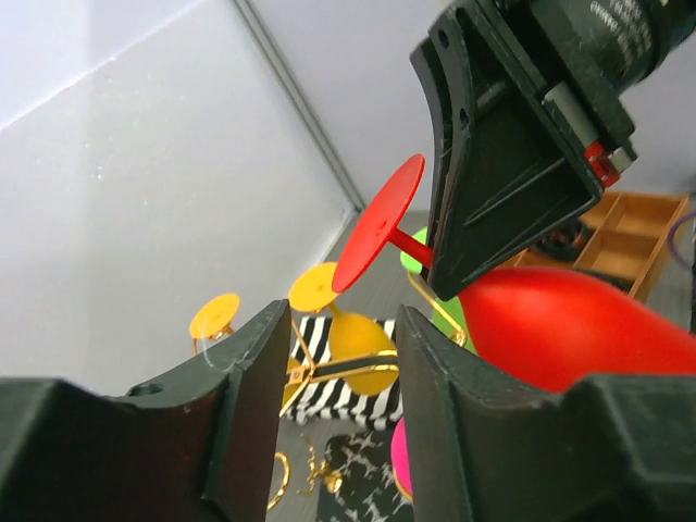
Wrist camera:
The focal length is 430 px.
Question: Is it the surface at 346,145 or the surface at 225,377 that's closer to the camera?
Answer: the surface at 225,377

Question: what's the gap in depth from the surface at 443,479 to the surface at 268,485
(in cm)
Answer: 3.4 cm

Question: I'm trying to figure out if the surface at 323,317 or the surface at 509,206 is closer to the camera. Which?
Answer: the surface at 509,206

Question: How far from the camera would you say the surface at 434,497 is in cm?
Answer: 8.8 cm

